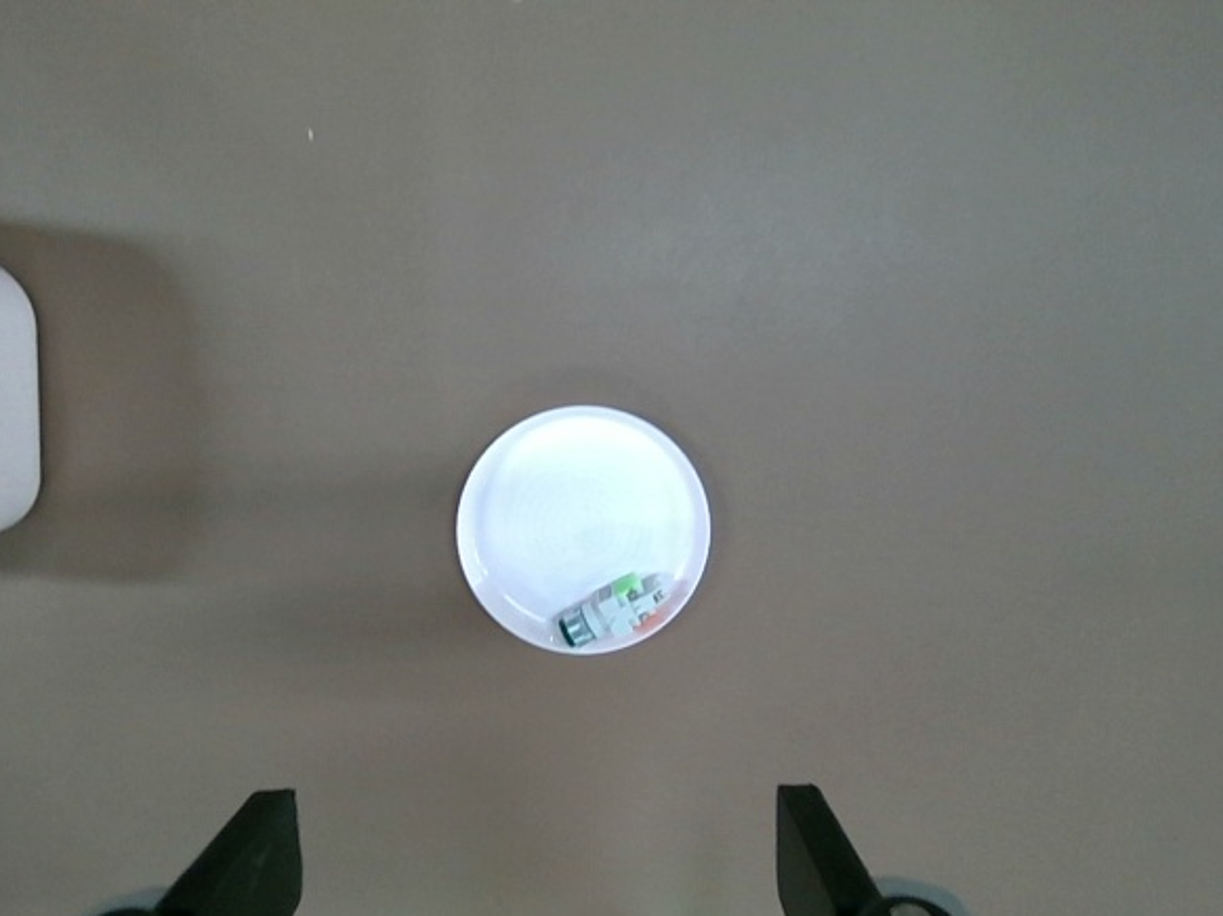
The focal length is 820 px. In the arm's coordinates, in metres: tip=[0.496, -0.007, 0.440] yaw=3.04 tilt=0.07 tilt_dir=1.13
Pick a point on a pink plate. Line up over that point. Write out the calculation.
Pink plate: pixel (566, 494)
Going straight down, the gripper lands at: (583, 481)
Error right in the image ≈ -0.013 m
Error up in the image ≈ -0.009 m
Image right, in the arm's axes = (cos(yaw), sin(yaw)) = (cos(3.04), sin(3.04)) = (-0.995, 0.101)
Image up, in the arm's axes = (-sin(yaw), cos(yaw)) = (-0.101, -0.995)
Move = error right · image right + error up · image up = -0.013 · (-0.995, 0.101) + (-0.009) · (-0.101, -0.995) = (0.014, 0.008) m
New position = tip + move = (0.496, -0.007) + (0.014, 0.008) = (0.510, 0.001) m
Length of the move = √(0.014² + 0.008²) = 0.016 m
Lined up before the move (within 0.02 m)? 0.016 < 0.02, so yes
